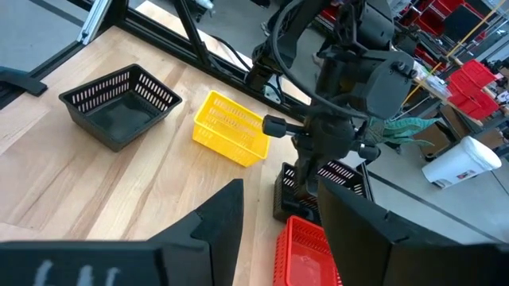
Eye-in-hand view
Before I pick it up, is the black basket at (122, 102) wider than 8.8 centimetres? Yes
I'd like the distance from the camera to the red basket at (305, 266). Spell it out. Forty-four centimetres
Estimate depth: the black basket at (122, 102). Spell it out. Forty-seven centimetres
